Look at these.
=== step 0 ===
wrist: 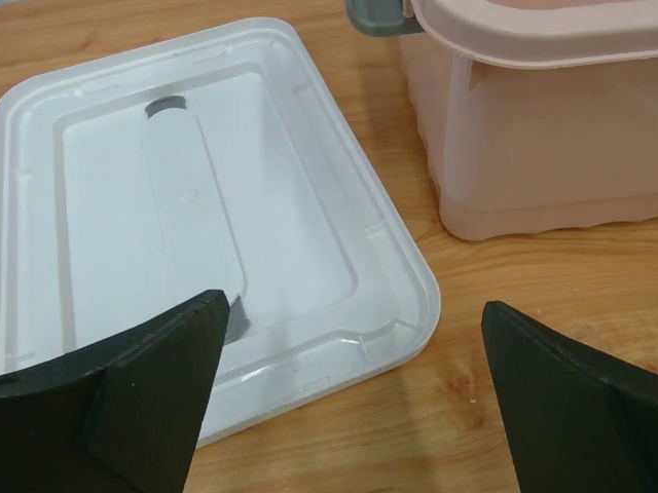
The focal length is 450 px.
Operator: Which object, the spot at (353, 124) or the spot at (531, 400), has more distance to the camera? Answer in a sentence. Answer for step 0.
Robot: That's the spot at (353, 124).
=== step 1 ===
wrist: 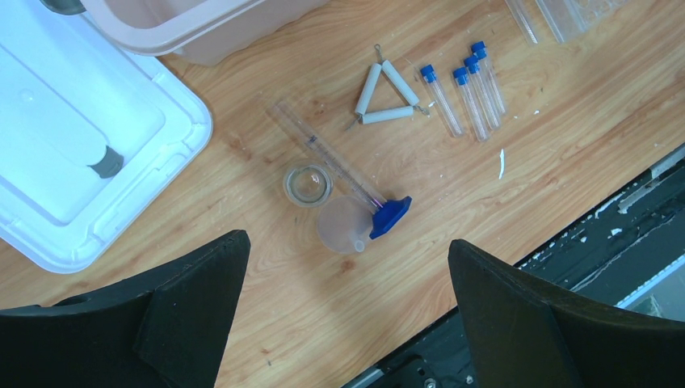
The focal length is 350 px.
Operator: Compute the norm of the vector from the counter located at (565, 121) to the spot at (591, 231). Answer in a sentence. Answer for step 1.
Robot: I get 5.4 inches.
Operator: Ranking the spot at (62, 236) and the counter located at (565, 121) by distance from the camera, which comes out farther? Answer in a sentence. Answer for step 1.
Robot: The farther one is the counter located at (565, 121).
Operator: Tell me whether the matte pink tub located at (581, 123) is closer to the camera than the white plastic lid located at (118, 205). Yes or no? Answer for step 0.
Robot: Yes
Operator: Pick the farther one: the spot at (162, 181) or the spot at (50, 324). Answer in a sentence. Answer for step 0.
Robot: The spot at (162, 181) lies farther out.
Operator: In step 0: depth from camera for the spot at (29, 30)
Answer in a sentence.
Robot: It's about 15.9 inches away.
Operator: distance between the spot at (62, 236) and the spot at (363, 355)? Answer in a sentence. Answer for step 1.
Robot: It comes to 13.1 inches.
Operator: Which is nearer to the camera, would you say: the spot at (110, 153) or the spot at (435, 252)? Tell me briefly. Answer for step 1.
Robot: the spot at (110, 153)
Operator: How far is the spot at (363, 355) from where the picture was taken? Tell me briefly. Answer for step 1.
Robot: Looks like 15.7 inches.
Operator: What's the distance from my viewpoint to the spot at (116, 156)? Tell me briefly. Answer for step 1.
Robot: Depth: 13.3 inches.
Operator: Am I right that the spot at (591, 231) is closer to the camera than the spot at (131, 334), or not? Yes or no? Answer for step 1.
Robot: No
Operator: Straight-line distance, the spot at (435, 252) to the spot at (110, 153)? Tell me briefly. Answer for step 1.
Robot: 13.9 inches or so.
